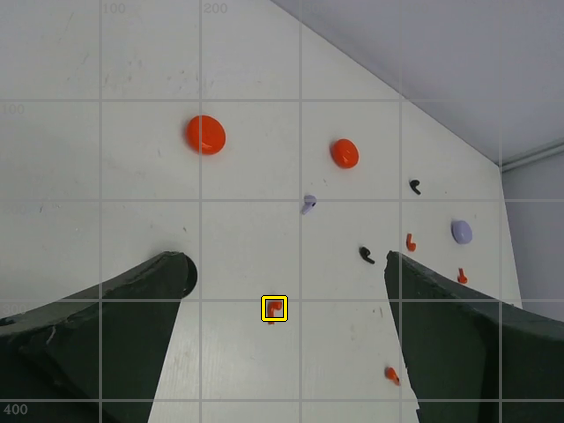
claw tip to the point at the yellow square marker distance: 281 millimeters
